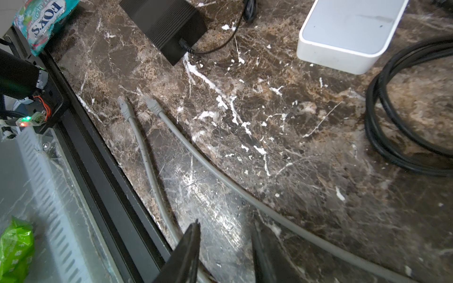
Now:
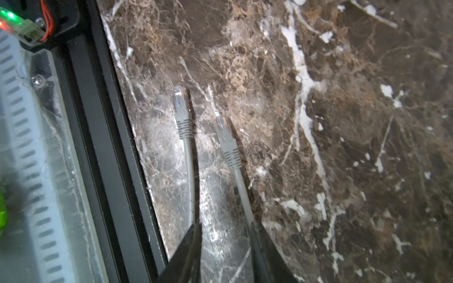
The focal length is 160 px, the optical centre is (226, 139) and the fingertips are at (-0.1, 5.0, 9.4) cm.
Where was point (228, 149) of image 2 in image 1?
[152, 105]
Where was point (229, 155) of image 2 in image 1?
[153, 107]
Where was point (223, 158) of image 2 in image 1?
[156, 117]
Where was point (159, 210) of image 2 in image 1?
[129, 174]
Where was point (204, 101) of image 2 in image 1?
[137, 96]
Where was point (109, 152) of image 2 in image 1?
[91, 159]
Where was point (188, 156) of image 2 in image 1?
[133, 126]
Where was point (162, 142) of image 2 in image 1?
[121, 133]
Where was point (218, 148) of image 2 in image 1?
[152, 114]
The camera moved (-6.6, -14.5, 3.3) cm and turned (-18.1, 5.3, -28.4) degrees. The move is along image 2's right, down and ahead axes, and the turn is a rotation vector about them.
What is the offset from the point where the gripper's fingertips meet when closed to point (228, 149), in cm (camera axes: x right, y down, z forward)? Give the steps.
Match in image 1: (152, 105)
Lens distortion: small
Without the rotation = (152, 105) rotated by (18.1, -5.3, 28.4) degrees = (164, 0)
Shift in y = 0 − 149 = -149 px
Pixels from centre = 0 − 139 = -139 px
Depth = (focal length × move down − pixels from centre × move ahead) ÷ shift = (160 × (-14.5) − (-139) × 3.3) ÷ (-149) = (-2320 − (-458.7)) ÷ (-149) = -1861.3 ÷ (-149) = 12.5 cm
Right of the camera = (x − centre x) × depth ÷ focal length = (228 − 226) × 12.5 ÷ 160 = 0.2 cm
Down from the camera = (y − centre y) × depth ÷ focal length = (149 − 139) × 12.5 ÷ 160 = 0.8 cm
Offset = (right, down, depth) − fingertips = (0.2, 0.8, 12.5) − (-0.1, 5.0, 9.4) = (0.3, -4.2, 3.1) cm
Would closing now pinch that exact spot? no
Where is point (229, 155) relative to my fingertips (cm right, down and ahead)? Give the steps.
Match in image 1: (153, 107)
Lens distortion: small
Without the rotation = (153, 107) rotated by (18.1, -5.3, 28.4) degrees = (164, 3)
Shift in y = 3 − 155 = -152 px
Pixels from centre = 3 − 139 = -136 px
Depth = (focal length × move down − pixels from centre × move ahead) ÷ shift = (160 × (-14.5) − (-136) × 3.3) ÷ (-152) = (-2320 − (-448.8)) ÷ (-152) = -1871.2 ÷ (-152) = 12.3 cm
Right of the camera = (x − centre x) × depth ÷ focal length = (229 − 226) × 12.3 ÷ 160 = 0.2 cm
Down from the camera = (y − centre y) × depth ÷ focal length = (155 − 139) × 12.3 ÷ 160 = 1.2 cm
Offset = (right, down, depth) − fingertips = (0.2, 1.2, 12.3) − (-0.1, 5.0, 9.4) = (0.3, -3.8, 2.9) cm
Would closing now pinch that exact spot? no
